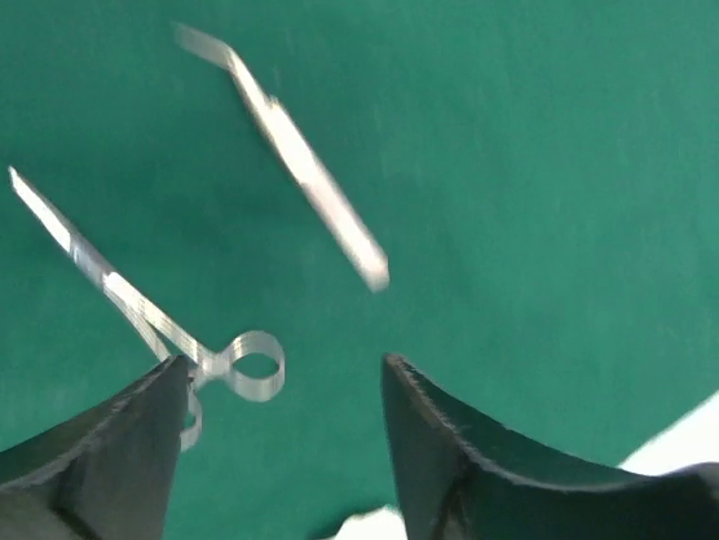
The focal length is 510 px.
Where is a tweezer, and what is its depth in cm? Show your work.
Pixel: (283, 134)
Opposite edges: (195, 29), (388, 276)
Apparent size = sqrt((388 - 195)**2 + (276 - 29)**2) = 313 px
Actual size ~ 11.6 cm
Depth = focal length * actual size / apparent size = 510 * 11.6 / 313 = 18.9 cm
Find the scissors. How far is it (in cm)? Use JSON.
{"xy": [215, 365], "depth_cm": 20.9}
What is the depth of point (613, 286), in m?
0.250
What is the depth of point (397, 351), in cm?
23.1
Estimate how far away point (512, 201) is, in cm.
21.2
